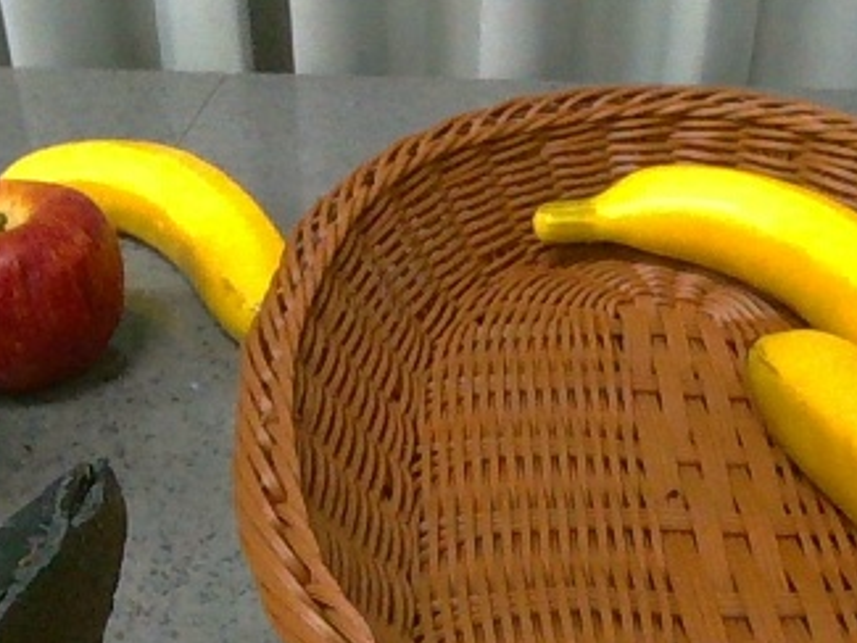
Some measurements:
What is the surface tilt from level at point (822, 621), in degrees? 3 deg
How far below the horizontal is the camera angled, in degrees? 34 deg
